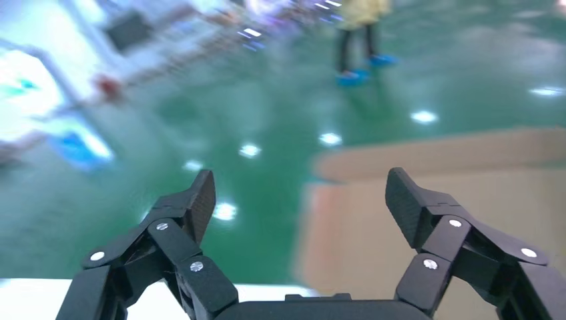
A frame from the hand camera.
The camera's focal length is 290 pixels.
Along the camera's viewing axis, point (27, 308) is 607 mm out.
